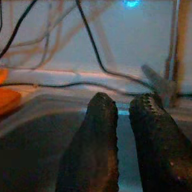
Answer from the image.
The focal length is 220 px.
Would you say the spot at pixel (34,59) or the spot at pixel (133,85) is farther from the camera?
That's the spot at pixel (34,59).
Is the camera more than 80 cm away from the faucet at (173,33)?
No
What distance is the spot at pixel (28,45) from the camera at?
51.4 cm from the camera.
quick q: the spot at pixel (76,55) farther from cam than the spot at pixel (149,52)?
Yes
Distance from camera to the spot at pixel (44,103): does it exceed 27 cm?
Yes
How far does the spot at pixel (124,75) lie from the point of view of this shot?
46.1 cm from the camera.
If I drew a straight line from the spot at pixel (44,103) to the faucet at (173,33), how long would it be?
~26.9 cm
